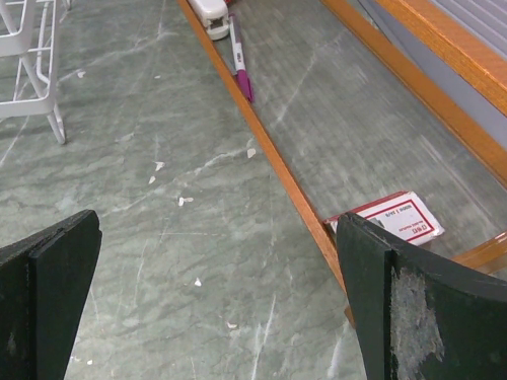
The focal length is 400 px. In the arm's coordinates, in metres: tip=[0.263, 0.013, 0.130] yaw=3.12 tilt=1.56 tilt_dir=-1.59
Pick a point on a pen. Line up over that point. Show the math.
Pen: at (237, 47)
Where the gripper would land: (223, 326)
Gap right in the picture ~ 0.009 m
Gap up in the picture ~ 0.277 m
Picture right, in the arm's axes = (cos(yaw), sin(yaw)) = (cos(3.12), sin(3.12)) = (-1.000, 0.022)
Picture up, in the arm's axes = (-sin(yaw), cos(yaw)) = (-0.022, -1.000)
Move = gap right * picture right + gap up * picture up = 0.009 * (-1.000, 0.022) + 0.277 * (-0.022, -1.000) = (-0.015, -0.277) m
Goal = tip + move = (0.263, 0.013) + (-0.015, -0.277) = (0.248, -0.264) m
Length of the move = sqrt((-0.015)**2 + (-0.277)**2) = 0.277 m
Lined up before moving (within 0.02 m)? 0.277 >= 0.02, so no
